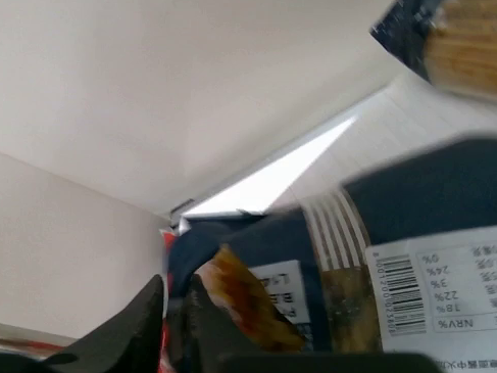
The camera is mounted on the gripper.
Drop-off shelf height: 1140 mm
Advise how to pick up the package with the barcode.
Grip it gently, without crushing or tearing it.
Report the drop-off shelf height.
1140 mm
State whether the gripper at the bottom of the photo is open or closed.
The dark, blurry shapes at the bottom edge don't show clearly whether the gripper is open or closed.
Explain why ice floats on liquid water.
Ice floats because it is less dense than liquid water.
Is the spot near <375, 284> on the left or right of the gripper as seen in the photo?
That's right.
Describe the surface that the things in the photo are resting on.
They are on a pale, whitish surface beside plain light-coloured walls.
